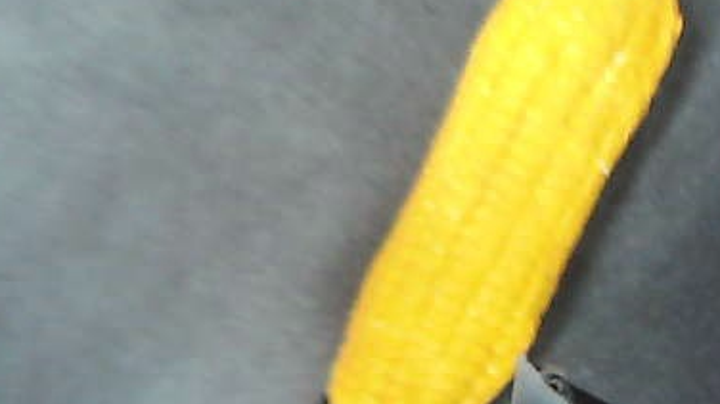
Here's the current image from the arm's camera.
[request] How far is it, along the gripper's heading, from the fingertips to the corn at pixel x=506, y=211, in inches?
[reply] 2.3 inches
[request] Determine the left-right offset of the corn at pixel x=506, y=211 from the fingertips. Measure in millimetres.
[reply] right 59 millimetres
